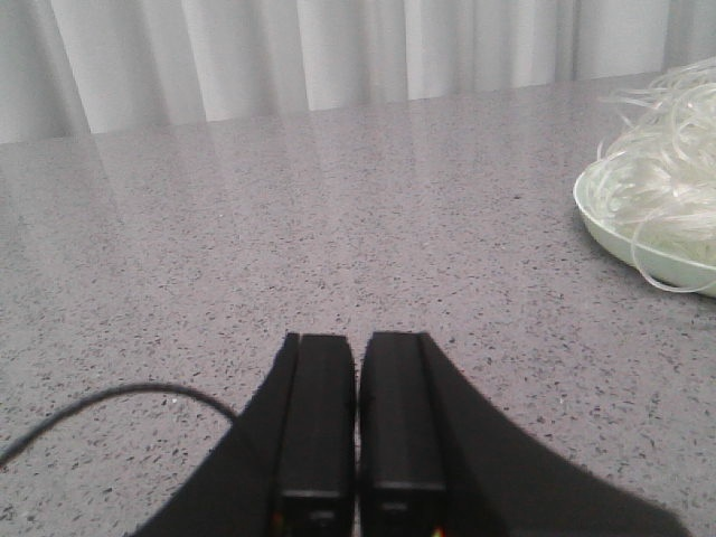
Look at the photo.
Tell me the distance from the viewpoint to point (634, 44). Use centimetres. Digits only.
66.1
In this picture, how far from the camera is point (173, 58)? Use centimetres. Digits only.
72.0
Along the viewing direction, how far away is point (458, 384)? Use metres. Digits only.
0.092
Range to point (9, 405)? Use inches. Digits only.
9.6
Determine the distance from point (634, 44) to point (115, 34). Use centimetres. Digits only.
63.2
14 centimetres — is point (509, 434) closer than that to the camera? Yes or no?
yes
